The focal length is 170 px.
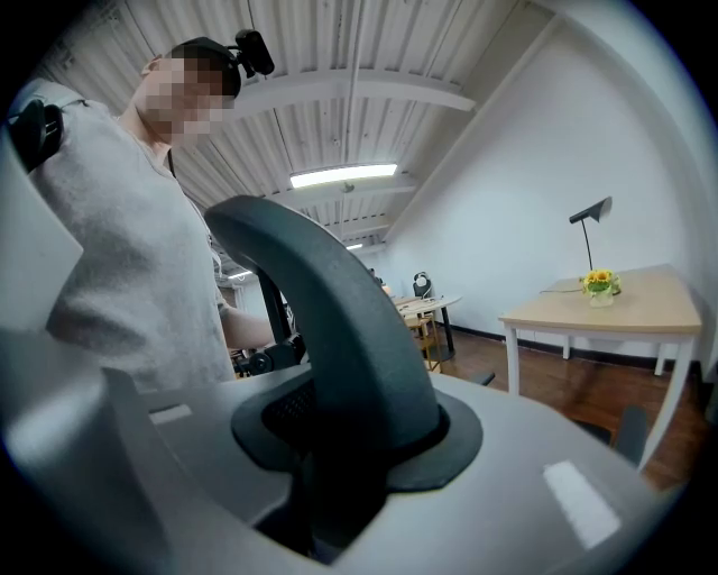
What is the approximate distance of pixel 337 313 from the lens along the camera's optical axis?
6.4 cm

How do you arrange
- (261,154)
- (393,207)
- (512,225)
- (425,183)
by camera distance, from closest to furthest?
1. (512,225)
2. (261,154)
3. (425,183)
4. (393,207)

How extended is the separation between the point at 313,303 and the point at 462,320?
3.026m

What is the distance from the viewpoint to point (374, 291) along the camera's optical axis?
6.9 cm

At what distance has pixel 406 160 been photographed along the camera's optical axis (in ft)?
7.515

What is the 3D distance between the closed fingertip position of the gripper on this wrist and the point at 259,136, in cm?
224.4

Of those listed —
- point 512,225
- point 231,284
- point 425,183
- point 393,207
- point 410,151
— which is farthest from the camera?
point 231,284

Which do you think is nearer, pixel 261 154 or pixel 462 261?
pixel 261 154

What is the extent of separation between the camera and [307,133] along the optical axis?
1.473m

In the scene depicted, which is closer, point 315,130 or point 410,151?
point 315,130

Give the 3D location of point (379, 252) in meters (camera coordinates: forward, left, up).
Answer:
(4.896, -0.564, 0.876)

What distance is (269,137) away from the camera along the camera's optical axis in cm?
136.3

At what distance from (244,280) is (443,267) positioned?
5139 mm

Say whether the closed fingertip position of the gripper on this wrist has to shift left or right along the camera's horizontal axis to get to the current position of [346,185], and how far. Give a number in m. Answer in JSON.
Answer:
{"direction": "left", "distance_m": 0.172}

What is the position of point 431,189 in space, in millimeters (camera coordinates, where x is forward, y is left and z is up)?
(2442, -1150, 1506)

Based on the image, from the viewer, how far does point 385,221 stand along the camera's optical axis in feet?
14.013

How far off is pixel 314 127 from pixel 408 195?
2.104 metres

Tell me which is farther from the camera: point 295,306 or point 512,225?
point 512,225

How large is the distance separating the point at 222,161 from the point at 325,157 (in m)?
1.280

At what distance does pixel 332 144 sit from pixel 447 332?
9.200 feet

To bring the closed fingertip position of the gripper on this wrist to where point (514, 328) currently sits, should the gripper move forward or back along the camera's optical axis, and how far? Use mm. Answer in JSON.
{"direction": "forward", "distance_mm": 646}

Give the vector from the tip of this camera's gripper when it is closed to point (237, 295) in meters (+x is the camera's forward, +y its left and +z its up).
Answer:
(4.370, 3.718, -0.367)

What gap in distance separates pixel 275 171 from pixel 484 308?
11.015 ft

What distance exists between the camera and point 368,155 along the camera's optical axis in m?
2.056

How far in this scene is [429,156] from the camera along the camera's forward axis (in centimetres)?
206.8

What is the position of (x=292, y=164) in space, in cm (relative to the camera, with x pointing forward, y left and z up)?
(186.9, 88.8, 153.1)

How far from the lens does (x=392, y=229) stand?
166.74 inches
